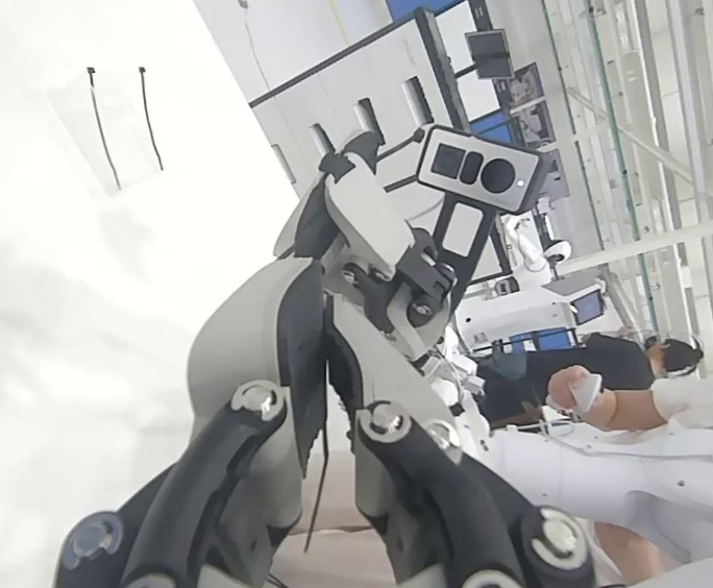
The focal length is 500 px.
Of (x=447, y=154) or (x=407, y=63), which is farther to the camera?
(x=407, y=63)

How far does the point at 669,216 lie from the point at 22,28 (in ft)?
18.230

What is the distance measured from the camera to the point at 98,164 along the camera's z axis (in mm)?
394

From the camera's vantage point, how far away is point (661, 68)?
14.092ft

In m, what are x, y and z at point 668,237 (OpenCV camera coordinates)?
(2.819, -0.520, 4.468)

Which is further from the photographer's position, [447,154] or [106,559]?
[447,154]

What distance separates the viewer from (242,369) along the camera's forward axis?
0.101 metres

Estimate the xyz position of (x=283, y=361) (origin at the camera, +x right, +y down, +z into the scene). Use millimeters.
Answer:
(-16, 15, 101)

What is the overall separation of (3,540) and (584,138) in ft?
17.784

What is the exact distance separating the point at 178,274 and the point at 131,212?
7.2 cm

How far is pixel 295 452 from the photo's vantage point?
9.4 centimetres

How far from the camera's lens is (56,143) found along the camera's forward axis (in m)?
0.361

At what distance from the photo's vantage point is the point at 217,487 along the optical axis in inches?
3.04

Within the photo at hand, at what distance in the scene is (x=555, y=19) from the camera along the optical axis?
440.4 centimetres

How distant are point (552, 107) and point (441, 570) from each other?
535.7 centimetres

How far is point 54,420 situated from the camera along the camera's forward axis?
297mm

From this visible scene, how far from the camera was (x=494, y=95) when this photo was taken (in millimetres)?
3642

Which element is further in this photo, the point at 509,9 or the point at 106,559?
the point at 509,9

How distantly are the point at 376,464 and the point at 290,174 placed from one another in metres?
1.277

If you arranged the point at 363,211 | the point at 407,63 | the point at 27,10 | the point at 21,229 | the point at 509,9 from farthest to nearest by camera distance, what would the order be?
the point at 509,9 → the point at 407,63 → the point at 27,10 → the point at 21,229 → the point at 363,211

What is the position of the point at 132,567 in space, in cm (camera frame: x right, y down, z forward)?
(-3.2, 3.9, 6.5)

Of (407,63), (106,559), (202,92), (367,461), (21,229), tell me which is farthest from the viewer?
(407,63)

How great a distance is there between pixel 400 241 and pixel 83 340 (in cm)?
27.1
